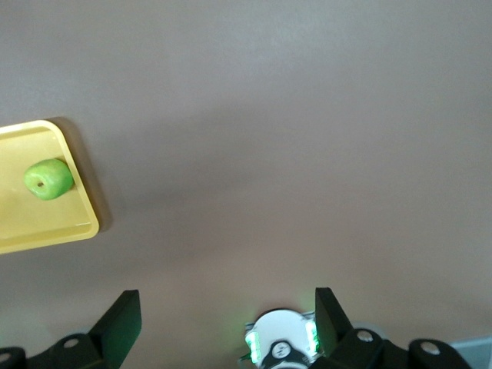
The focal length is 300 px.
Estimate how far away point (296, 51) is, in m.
0.55
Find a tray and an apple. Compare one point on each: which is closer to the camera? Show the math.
Tray: at (46, 227), depth ≈ 67.3 cm
Apple: at (48, 179), depth ≈ 56.4 cm
Comparison: 56.4 < 67.3
Answer: apple
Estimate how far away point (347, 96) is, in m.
0.58
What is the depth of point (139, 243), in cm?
69.5
